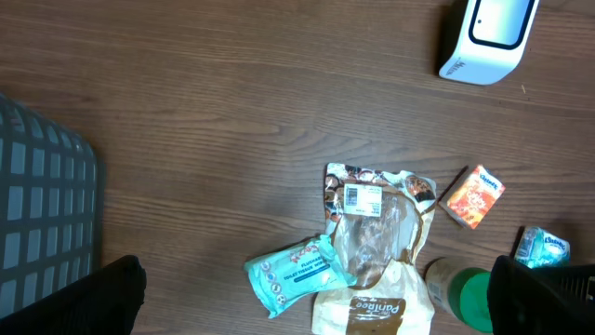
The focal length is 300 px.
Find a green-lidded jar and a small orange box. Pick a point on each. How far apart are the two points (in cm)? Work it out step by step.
Green-lidded jar: at (457, 282), depth ≈ 34.4 cm
Small orange box: at (468, 201), depth ≈ 40.1 cm
Gap across the image ≈ 9.7 cm
Depth gap = 40.1 - 34.4 = 5.7 cm
Total distance = √(gap across the image² + depth gap²) = √(9.7² + 5.7²) = 11.3 cm
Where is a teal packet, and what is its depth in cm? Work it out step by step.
Pixel: (294, 273)
Edges: (255, 291), (337, 257)
Span in pixels = √((337 - 255)² + (291 - 257)²) = 89 px
True span ≈ 11.4 cm
Depth = focal length · true span / span in pixels = 300 · 11.4 / 89 = 38.4 cm
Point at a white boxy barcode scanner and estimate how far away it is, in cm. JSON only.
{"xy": [488, 24], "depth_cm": 38.2}
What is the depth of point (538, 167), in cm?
44.3
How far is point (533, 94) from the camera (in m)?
0.455
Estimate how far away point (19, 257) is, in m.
0.248
